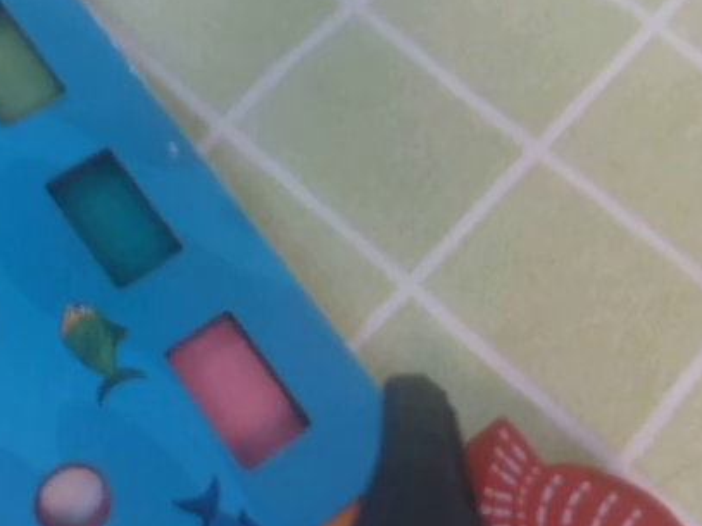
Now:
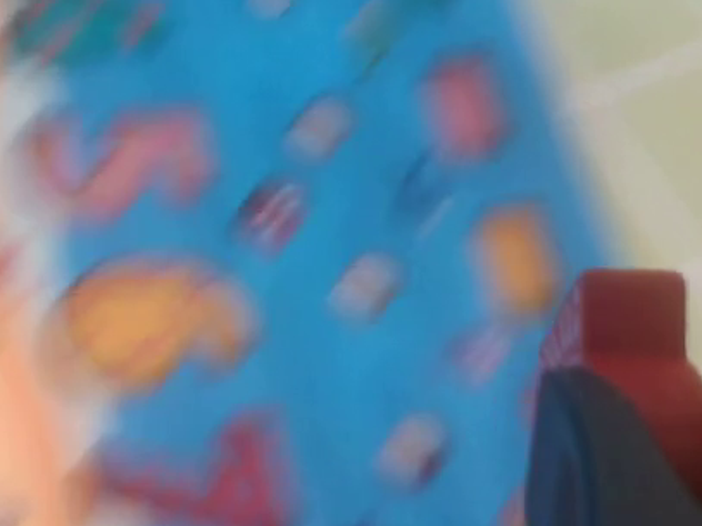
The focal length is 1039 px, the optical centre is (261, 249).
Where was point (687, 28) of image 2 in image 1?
[464, 137]
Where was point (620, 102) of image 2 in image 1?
[430, 254]
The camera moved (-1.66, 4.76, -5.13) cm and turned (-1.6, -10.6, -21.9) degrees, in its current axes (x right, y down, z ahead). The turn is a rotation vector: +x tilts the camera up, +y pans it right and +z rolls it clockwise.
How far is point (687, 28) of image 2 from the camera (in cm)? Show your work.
In image 1: (464, 137)
Lens distortion: small
With the camera's turn undone = (464, 137) rotated by (1.6, 10.6, 21.9) degrees = (705, 228)
Shift in y = 228 − 28 = 200 px
Pixels from centre = 228 − 249 = -21 px
Depth = (focal length × move down − pixels from centre × move ahead) ÷ shift = (1039 × 4.76 − (-21) × (-5.13)) ÷ 200 = (4945.64 − 107.73) ÷ 200 = 4837.91 ÷ 200 = 24.2 cm
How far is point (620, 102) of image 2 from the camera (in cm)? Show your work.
In image 1: (430, 254)
Lens distortion: small
With the camera's turn undone = (430, 254) rotated by (1.6, 10.6, 21.9) degrees = (621, 328)
Shift in y = 328 − 102 = 226 px
Pixels from centre = 328 − 249 = 79 px
Depth = (focal length × move down − pixels from centre × move ahead) ÷ shift = (1039 × 4.76 − 79 × (-5.13)) ÷ 226 = (4945.64 − (-405.27)) ÷ 226 = 5350.91 ÷ 226 = 23.7 cm
